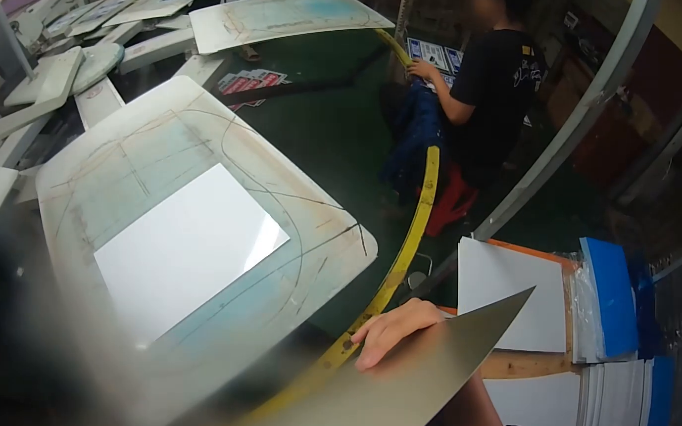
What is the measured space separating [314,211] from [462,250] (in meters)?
0.38

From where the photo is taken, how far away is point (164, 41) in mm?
1007

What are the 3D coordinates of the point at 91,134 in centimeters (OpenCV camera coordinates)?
(-75.7, -26.6, 68.5)

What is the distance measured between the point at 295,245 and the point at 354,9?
124.5cm

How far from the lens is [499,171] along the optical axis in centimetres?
155.0

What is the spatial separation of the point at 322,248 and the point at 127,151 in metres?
0.57

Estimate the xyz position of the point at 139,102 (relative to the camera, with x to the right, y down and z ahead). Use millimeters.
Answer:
(-616, -365, 758)

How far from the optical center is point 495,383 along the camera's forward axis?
0.51 meters

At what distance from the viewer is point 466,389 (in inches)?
10.40

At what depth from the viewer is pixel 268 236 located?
0.56 metres

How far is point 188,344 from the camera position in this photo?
0.41 metres

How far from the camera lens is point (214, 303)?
0.48 m

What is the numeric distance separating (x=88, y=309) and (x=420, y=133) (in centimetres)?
112.5

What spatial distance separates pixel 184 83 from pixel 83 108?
44.4 cm

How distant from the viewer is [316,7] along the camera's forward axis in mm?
1196

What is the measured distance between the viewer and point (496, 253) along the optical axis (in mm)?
684

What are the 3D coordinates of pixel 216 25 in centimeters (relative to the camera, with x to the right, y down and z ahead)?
(-51.1, -84.8, 107.5)
